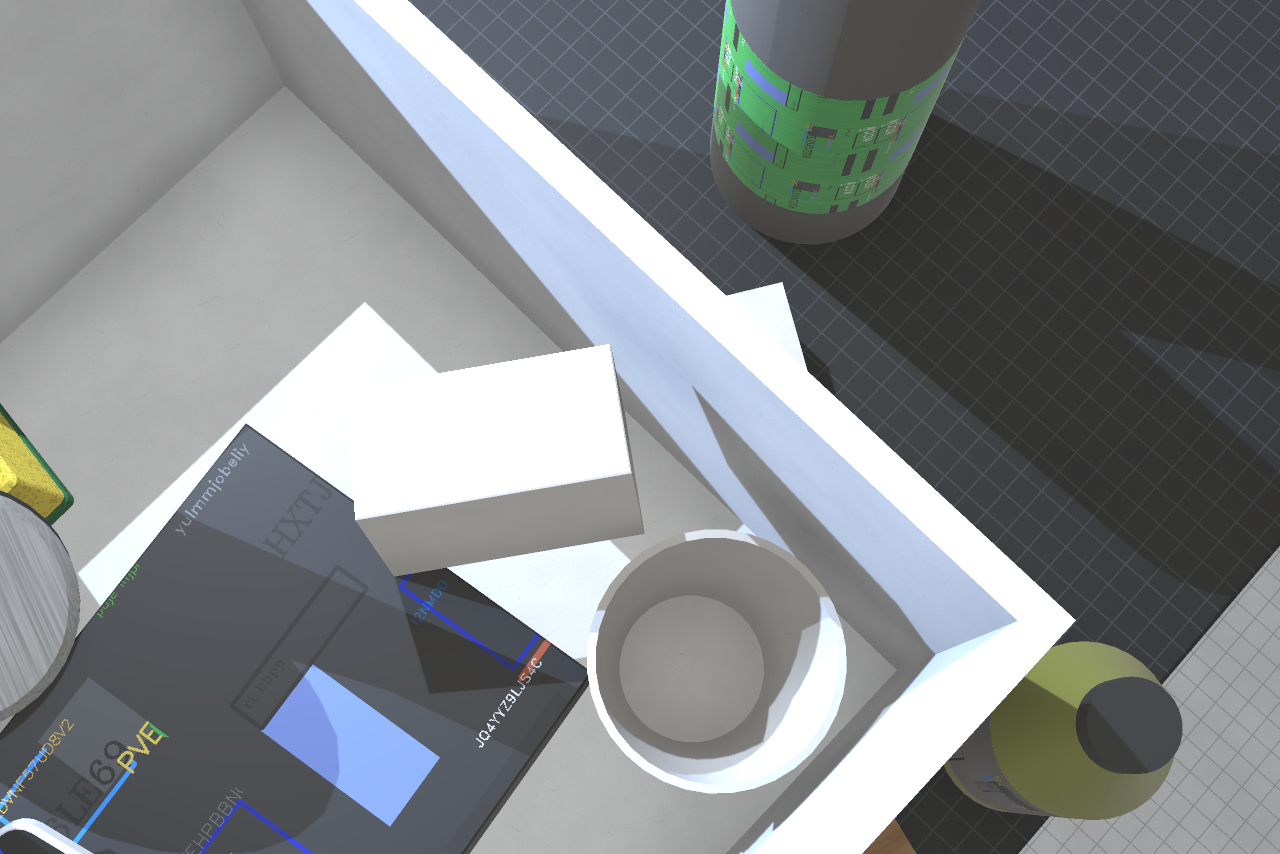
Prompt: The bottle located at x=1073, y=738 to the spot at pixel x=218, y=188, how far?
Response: Roughly 43.6 centimetres.

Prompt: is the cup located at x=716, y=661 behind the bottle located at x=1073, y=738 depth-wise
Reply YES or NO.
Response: YES

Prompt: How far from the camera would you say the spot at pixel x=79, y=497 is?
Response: 68.3 centimetres, roughly.

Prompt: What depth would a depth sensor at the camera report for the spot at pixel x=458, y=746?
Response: Depth: 55.5 centimetres.

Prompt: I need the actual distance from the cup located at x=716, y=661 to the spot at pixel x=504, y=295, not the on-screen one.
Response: Approximately 19.0 centimetres.

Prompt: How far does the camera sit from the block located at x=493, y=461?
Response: Its depth is about 51.8 centimetres.

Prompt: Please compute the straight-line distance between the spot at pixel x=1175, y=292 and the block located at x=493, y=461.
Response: About 34.9 centimetres, straight-line.

